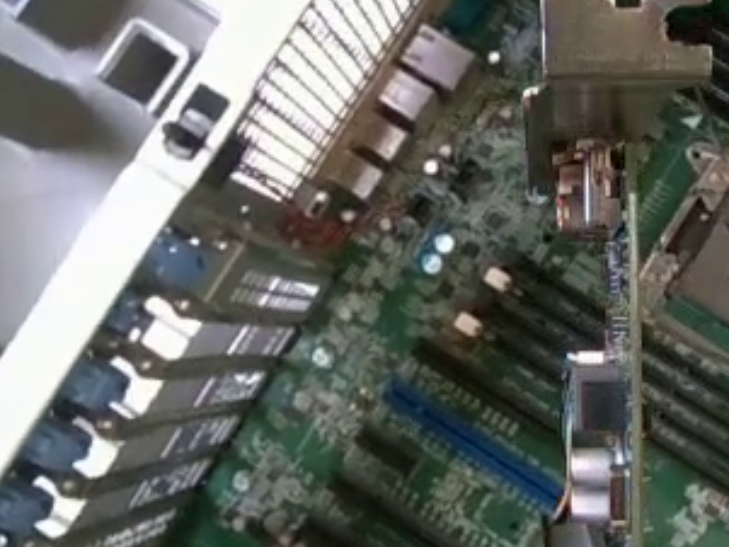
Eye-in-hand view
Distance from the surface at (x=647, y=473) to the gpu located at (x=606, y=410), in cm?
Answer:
23.6 centimeters
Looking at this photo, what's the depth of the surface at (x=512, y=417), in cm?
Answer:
36.6 centimeters
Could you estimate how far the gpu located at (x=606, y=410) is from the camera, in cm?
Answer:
13.7 centimeters
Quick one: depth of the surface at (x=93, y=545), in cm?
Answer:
32.3 centimeters
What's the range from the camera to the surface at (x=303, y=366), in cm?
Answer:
39.1 centimeters
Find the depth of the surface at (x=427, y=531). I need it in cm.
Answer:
36.7 centimeters
